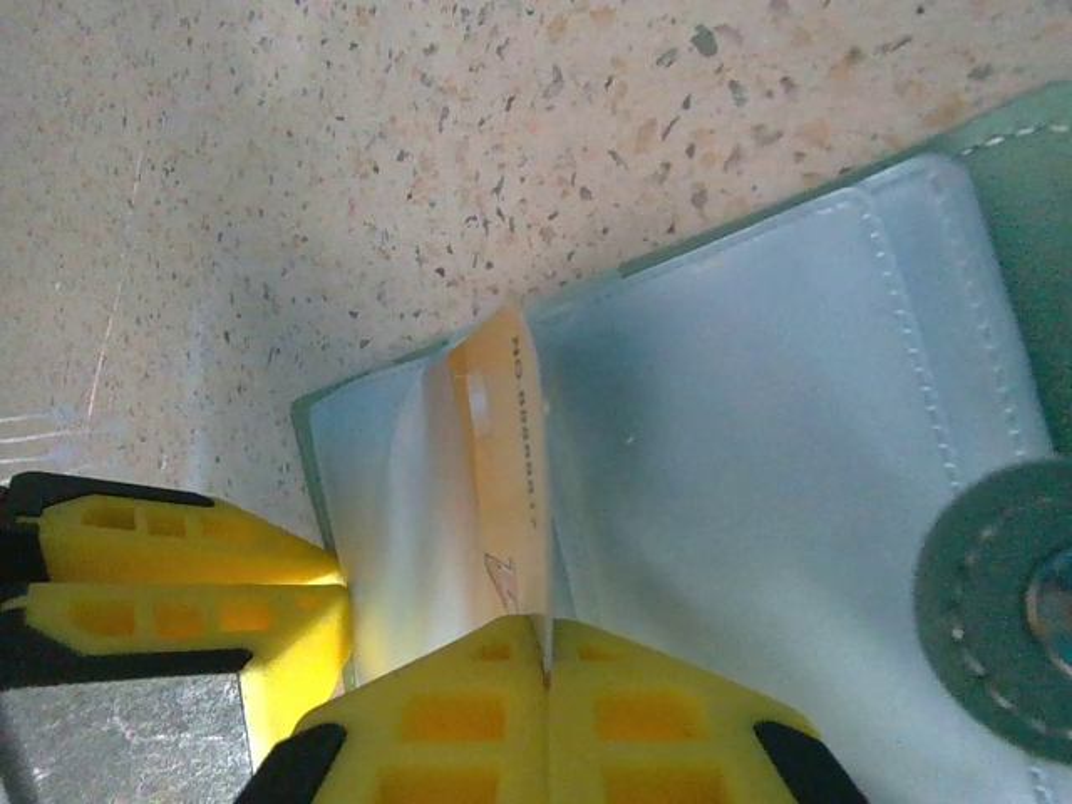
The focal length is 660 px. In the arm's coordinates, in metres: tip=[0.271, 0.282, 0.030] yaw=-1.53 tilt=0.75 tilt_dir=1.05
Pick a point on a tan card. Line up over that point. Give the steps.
Tan card: pixel (511, 453)
Where the gripper would land: (624, 607)
Gap right in the image ~ -0.011 m
Gap up in the image ~ 0.027 m
Image right, in the arm's axes = (cos(yaw), sin(yaw)) = (cos(-1.53), sin(-1.53)) = (0.041, -0.999)
Image up, in the arm's axes = (-sin(yaw), cos(yaw)) = (0.999, 0.041)
Move = gap right * image right + gap up * image up = -0.011 * (0.041, -0.999) + 0.027 * (0.999, 0.041) = (0.027, 0.012) m
Goal = tip + move = (0.271, 0.282) + (0.027, 0.012) = (0.298, 0.294) m
Length of the move = sqrt(0.027**2 + 0.012**2) = 0.030 m
Lined up already (within 0.02 m)? 0.030 >= 0.02, so no
